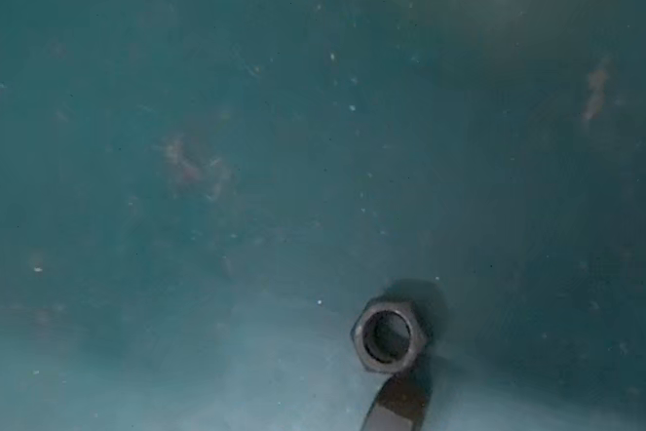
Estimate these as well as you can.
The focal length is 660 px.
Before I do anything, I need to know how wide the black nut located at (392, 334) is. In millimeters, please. 20
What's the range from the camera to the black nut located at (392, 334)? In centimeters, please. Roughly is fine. 18
